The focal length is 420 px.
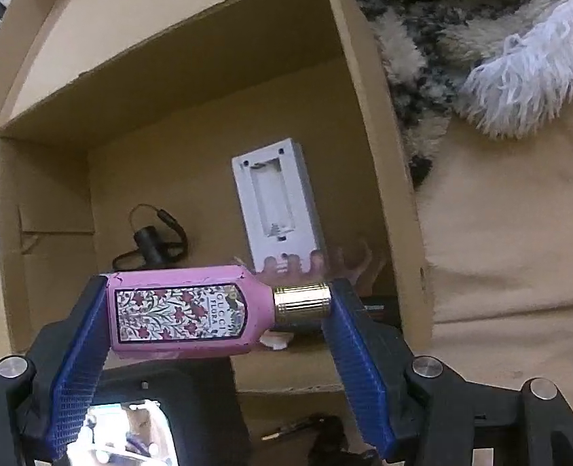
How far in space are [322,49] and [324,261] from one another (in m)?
0.129

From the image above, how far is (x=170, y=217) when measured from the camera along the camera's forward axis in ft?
0.975

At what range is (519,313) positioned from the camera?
0.688 feet

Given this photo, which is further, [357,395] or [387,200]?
[387,200]

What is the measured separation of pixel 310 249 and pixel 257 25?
0.131m

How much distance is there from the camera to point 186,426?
0.123 meters

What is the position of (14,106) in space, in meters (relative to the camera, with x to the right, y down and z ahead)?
(-0.205, -0.093, 0.258)

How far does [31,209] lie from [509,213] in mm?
347

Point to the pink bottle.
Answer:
(198,309)

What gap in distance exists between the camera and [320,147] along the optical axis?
0.265 meters

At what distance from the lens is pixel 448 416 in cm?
6.9

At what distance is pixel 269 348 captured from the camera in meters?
0.238

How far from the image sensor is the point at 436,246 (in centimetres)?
24.5

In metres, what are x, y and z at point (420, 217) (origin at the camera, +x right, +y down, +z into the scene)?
(0.085, -0.008, 0.255)

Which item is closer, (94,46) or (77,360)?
(77,360)

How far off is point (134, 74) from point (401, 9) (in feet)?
0.604

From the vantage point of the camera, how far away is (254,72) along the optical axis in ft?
0.859

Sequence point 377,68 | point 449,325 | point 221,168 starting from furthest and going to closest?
point 221,168 > point 449,325 > point 377,68
